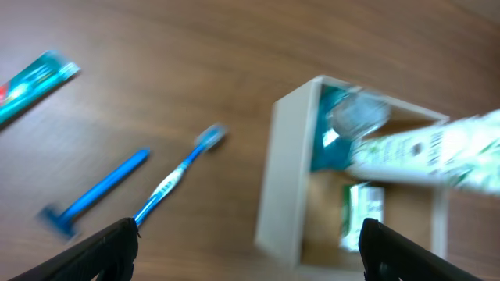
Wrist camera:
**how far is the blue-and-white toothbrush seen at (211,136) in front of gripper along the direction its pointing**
It's 8 inches.

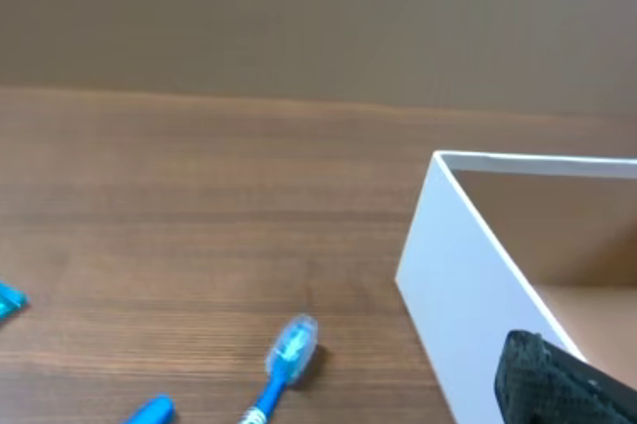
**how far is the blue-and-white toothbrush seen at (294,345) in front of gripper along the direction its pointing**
It's 6 inches.

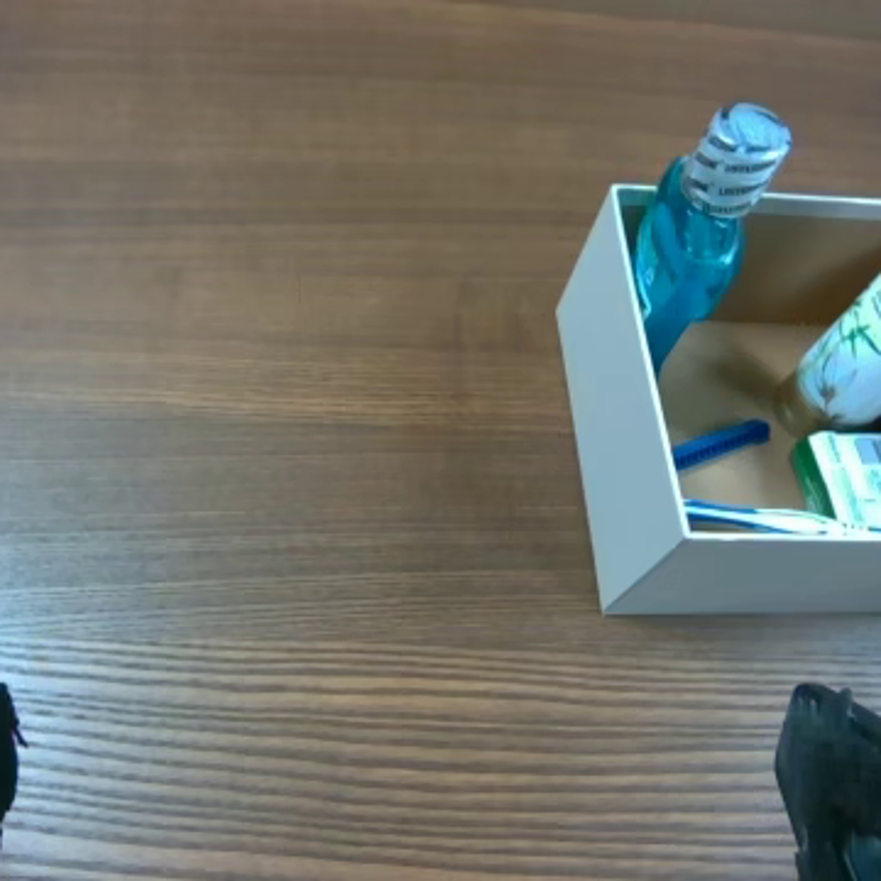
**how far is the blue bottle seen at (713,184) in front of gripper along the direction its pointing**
It's 10 inches.

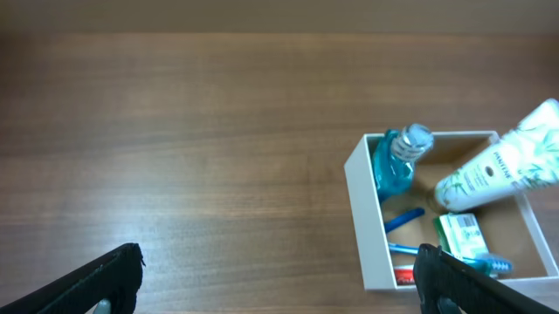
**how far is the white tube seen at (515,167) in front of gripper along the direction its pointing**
It's 8 inches.

